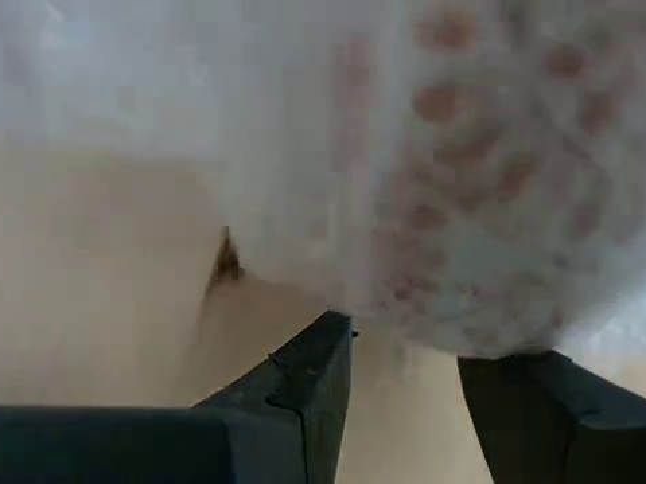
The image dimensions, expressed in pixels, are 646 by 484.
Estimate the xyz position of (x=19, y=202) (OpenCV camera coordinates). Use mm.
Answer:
(-76, -10, 114)

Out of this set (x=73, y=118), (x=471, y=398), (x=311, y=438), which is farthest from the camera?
(x=73, y=118)

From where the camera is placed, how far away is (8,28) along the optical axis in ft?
0.396

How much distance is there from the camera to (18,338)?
0.107 metres

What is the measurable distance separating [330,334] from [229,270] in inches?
1.88

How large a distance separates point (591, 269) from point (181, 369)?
9.7 centimetres

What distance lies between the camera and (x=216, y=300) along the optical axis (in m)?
0.120

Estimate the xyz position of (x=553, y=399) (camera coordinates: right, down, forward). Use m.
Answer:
(0.032, 0.022, 0.058)

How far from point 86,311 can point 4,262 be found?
22 millimetres

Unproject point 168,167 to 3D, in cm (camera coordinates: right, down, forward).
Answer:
(-4.3, -2.1, 12.5)

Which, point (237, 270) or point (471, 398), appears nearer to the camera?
point (471, 398)

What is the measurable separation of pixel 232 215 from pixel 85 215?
37 mm

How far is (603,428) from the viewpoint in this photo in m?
0.047

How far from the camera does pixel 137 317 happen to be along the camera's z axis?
0.375ft

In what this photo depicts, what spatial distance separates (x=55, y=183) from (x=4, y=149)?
0.57 inches

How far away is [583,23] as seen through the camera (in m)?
0.060

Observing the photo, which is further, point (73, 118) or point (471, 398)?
point (73, 118)

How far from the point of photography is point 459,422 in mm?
128

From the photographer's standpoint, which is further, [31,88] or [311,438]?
[31,88]

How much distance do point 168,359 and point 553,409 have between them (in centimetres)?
9.1

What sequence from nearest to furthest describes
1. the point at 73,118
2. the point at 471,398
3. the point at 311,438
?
the point at 311,438, the point at 471,398, the point at 73,118

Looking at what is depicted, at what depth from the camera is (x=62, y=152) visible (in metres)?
0.119

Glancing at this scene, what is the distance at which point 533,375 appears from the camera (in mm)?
65
